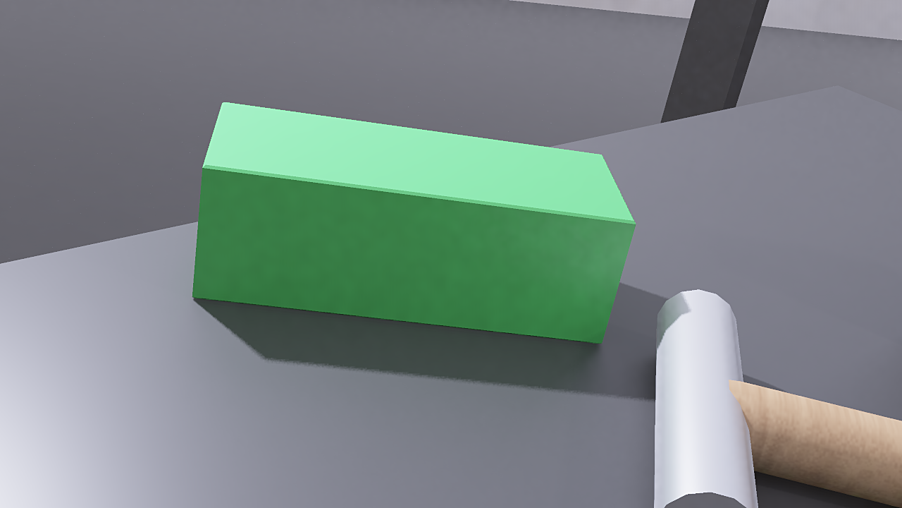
[INFO] sensor-to-box near x=409, y=226 distance (millimeters): 353
[INFO] pixel x=738, y=391 depth from viewpoint (millimeters): 321
[INFO] pixel x=659, y=404 distance to camera (millimeters): 325
[INFO] camera-to-pixel x=284, y=406 distance (millimeters): 318
[INFO] pixel x=892, y=58 z-depth (millimeters): 3959
[INFO] camera-to-pixel x=70, y=270 distance (millimeters): 362
[INFO] pixel x=331, y=5 depth (from camera) (millimeters): 3276
